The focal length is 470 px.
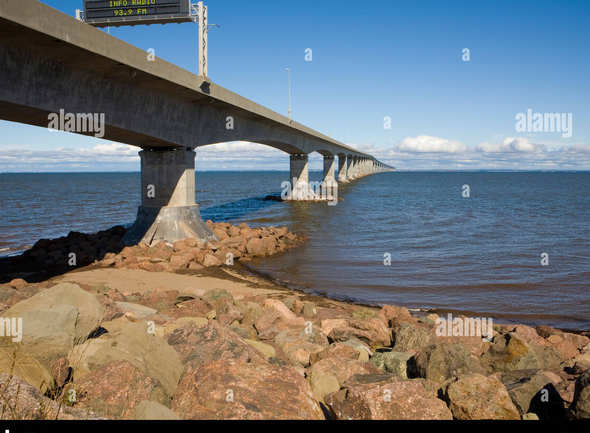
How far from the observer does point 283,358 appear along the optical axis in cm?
635

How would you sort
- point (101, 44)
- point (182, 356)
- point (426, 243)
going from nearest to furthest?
point (182, 356) < point (101, 44) < point (426, 243)

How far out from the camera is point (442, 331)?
8138mm

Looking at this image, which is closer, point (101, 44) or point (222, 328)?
point (222, 328)

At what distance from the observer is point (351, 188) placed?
69.4 meters

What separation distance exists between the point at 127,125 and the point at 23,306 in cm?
1066

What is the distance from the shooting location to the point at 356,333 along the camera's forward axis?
25.9ft

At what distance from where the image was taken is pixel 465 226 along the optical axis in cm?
2748

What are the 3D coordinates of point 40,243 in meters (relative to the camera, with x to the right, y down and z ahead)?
(-9.60, 1.02, 17.91)

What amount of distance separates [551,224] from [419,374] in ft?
89.3

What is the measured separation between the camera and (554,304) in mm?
12065

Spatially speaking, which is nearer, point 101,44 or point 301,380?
point 301,380

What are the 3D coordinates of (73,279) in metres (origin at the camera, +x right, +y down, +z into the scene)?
(-6.34, 1.80, 13.59)

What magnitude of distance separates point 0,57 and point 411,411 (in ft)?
35.5

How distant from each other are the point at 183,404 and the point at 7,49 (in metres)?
9.61

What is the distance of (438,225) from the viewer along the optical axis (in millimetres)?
28122

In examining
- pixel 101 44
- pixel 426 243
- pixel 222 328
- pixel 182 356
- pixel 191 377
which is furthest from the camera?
pixel 426 243

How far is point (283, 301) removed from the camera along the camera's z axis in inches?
427

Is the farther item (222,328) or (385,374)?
(222,328)

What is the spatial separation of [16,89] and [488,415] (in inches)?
446

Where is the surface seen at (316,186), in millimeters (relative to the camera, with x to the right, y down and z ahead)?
(3438, -4647, 73049)

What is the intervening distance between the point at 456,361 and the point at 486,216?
3008cm

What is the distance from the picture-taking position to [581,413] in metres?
4.35
